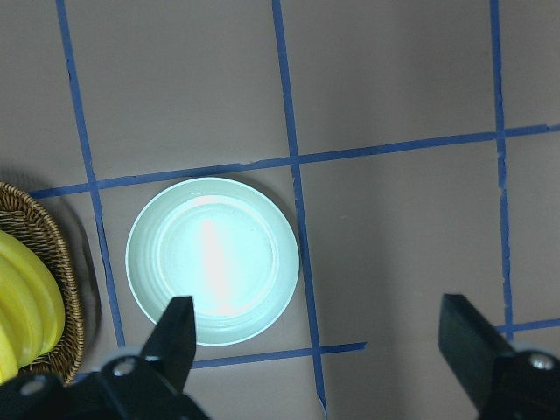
Q1. Please report the distance between the lens and the surface at (53, 352).
(1) 1.68 metres
(2) 0.49 metres
(3) 1.12 metres
(4) 0.74 metres
A1. (2) 0.49 metres

Q2. In this picture, how far from the camera is the surface at (529, 72)?
(1) 0.85 metres
(2) 1.55 metres
(3) 0.46 metres
A2. (3) 0.46 metres

Q3. Depth to the surface at (500, 238), please.
(1) 0.49 metres
(2) 0.24 metres
(3) 0.69 metres
(4) 0.34 metres
A3. (1) 0.49 metres

Q4. In this picture, how far from the camera is the surface at (451, 123)?
(1) 0.47 metres
(2) 0.26 metres
(3) 0.85 metres
A4. (1) 0.47 metres

Q5. Give an estimate of the distance between the surface at (279, 398) and the surface at (318, 344).
(1) 0.16 metres
(2) 0.28 metres
(3) 0.09 metres
A5. (3) 0.09 metres

Q6. What distance is the surface at (279, 398) from the camera at?
(1) 0.35 metres
(2) 0.75 metres
(3) 0.24 metres
(4) 0.52 metres
A6. (4) 0.52 metres

